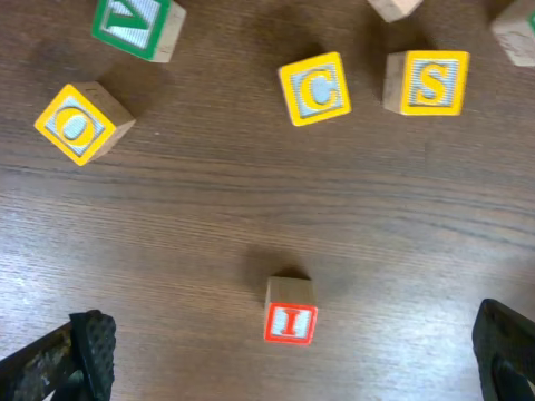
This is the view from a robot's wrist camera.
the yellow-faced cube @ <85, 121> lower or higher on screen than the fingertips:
higher
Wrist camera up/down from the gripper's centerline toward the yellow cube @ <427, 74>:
up
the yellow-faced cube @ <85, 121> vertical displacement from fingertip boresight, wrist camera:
up by 0.028 m
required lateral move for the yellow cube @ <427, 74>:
right
